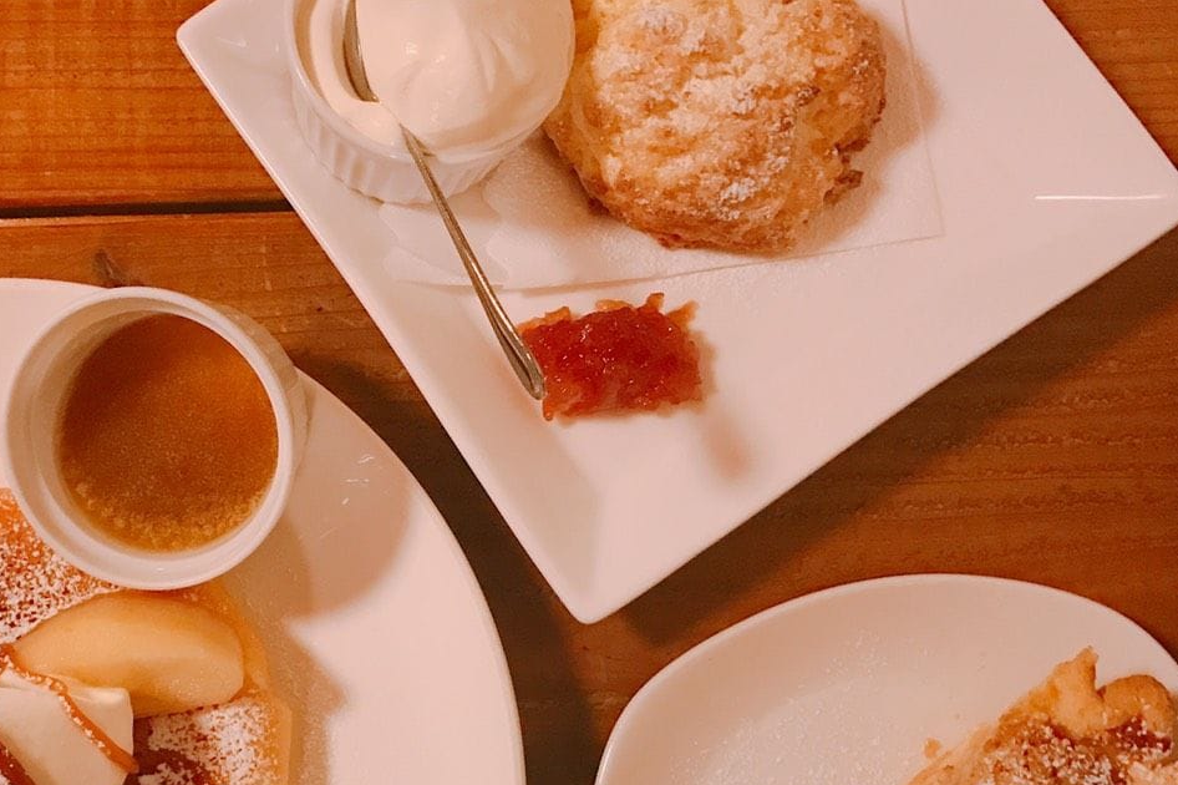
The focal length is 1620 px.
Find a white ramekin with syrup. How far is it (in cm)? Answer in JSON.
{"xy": [155, 436], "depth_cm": 39.3}
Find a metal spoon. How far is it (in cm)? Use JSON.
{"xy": [450, 221], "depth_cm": 40.2}
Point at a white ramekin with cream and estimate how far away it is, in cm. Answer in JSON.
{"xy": [424, 40], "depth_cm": 38.2}
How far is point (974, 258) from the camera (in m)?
0.43
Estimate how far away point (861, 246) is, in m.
0.43
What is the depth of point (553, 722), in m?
0.44
